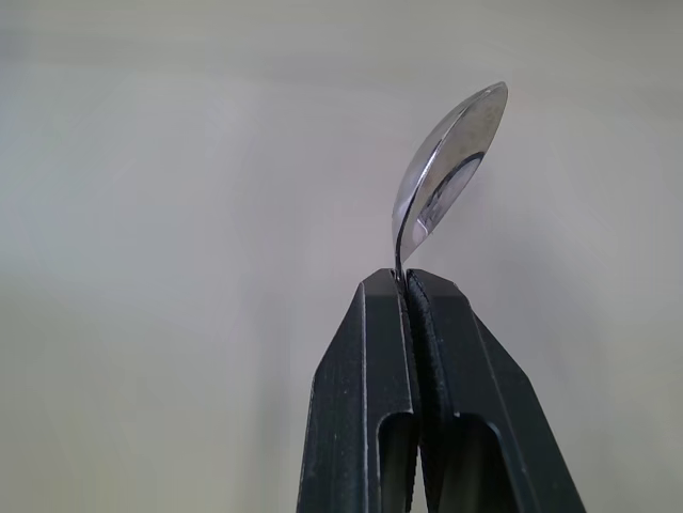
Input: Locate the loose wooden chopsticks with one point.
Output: I'd need a view that shows the loose wooden chopsticks, and this one doesn't.
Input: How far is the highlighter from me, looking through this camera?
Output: No highlighter in view, so I can't say.
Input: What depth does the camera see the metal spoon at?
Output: ~0.099 metres
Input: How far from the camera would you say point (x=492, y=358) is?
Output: ~0.065 metres
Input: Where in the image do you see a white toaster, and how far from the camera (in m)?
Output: I can't spot any white toaster.
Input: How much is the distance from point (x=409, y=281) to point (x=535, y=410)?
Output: ~0.034 metres
